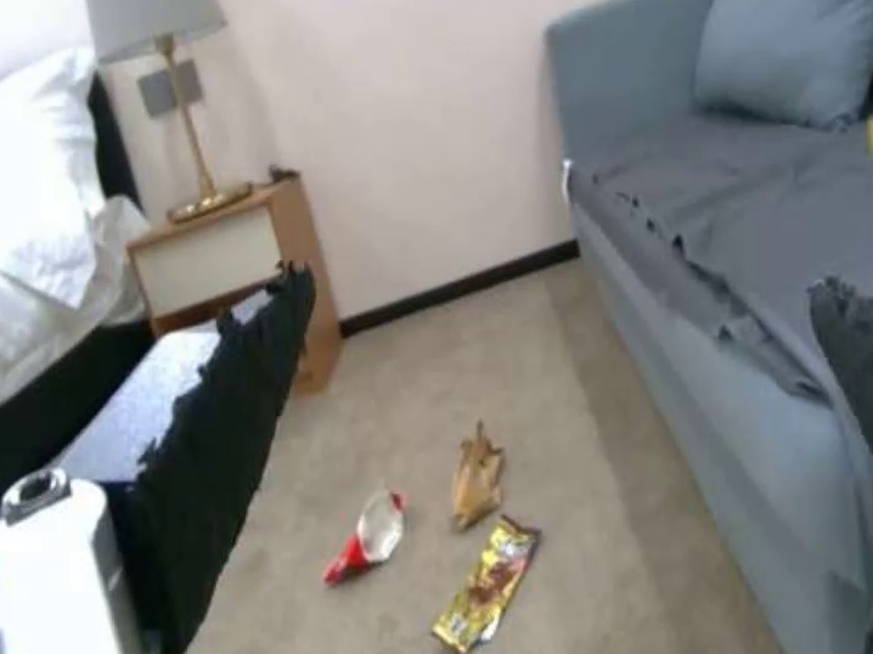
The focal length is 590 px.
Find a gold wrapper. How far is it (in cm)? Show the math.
Pixel: (469, 621)
Edge pixels: (470, 574), (510, 599)
Size in pixels = sqrt((510 - 470)^2 + (599 - 574)^2) = 47 px
Real size: about 7.0 cm
Distance from the camera = focal length * real size / size in pixels = 590 * 7.0 / 47 = 87.9 cm
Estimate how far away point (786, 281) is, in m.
0.65
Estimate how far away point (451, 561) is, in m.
0.97
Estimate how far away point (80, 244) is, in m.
1.29
